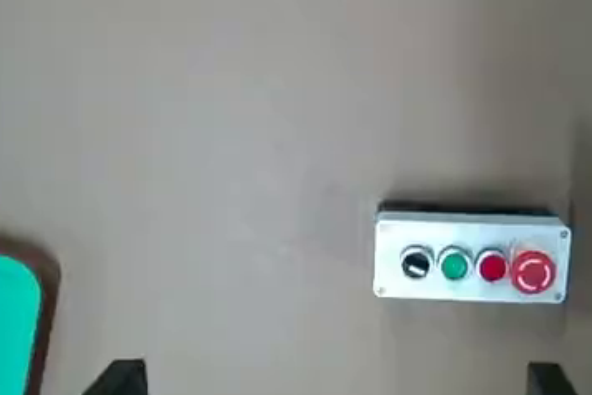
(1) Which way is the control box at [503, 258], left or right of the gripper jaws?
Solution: Right.
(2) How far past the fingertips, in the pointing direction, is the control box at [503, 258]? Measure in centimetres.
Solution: 39.6 cm.
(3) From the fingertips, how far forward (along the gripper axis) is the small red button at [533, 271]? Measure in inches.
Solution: 15.2 in.
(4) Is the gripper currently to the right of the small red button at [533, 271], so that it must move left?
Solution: No.
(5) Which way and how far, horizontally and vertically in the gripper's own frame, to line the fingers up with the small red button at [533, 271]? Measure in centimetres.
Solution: Right by 13.6 cm, down by 9.0 cm.
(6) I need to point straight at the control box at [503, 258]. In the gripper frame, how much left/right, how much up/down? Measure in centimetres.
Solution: Right by 11.2 cm, down by 8.1 cm.
